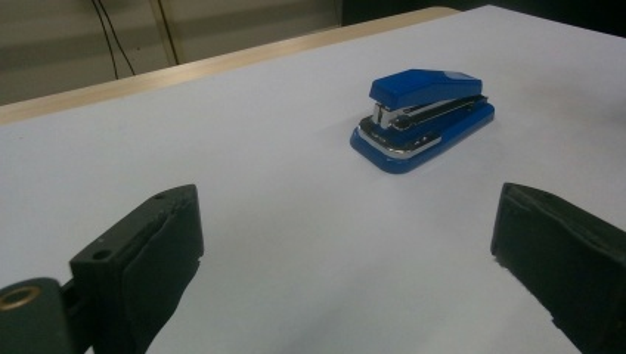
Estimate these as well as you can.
If I'm looking through this camera, how far away is the blue stapler?
[a] 4.2 inches
[b] 9.9 inches
[c] 6.5 inches
b
What's the physical length of the blue stapler?
[a] 4.3 inches
[b] 18.2 inches
[c] 8.8 inches
a
